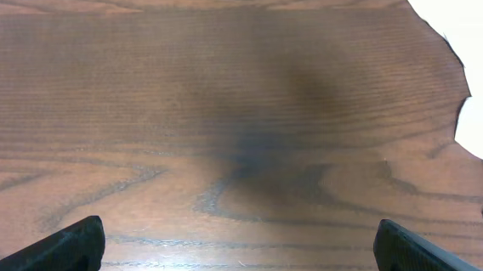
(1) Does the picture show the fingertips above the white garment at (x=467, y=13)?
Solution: No.
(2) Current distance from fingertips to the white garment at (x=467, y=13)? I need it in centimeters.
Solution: Straight-line range from the fingertips to the white garment: 38 cm.
